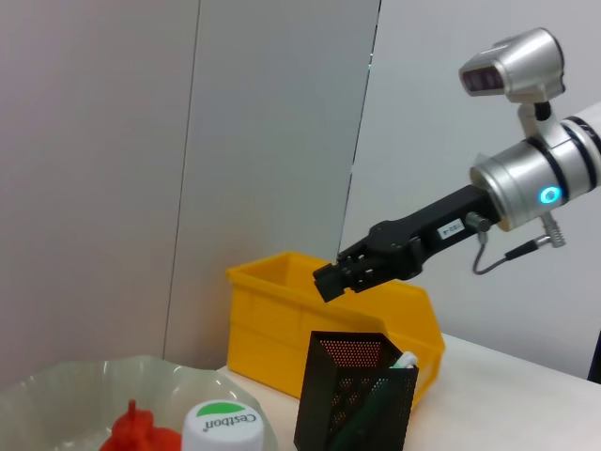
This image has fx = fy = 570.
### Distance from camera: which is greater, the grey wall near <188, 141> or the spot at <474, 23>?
spot at <474, 23>

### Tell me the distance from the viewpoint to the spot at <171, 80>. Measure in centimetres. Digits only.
53.3

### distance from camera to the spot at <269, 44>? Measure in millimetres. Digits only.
653

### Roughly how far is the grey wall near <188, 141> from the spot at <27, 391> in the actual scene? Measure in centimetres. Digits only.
26.7

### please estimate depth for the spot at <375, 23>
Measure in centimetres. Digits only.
88.2

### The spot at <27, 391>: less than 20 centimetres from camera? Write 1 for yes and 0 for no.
0

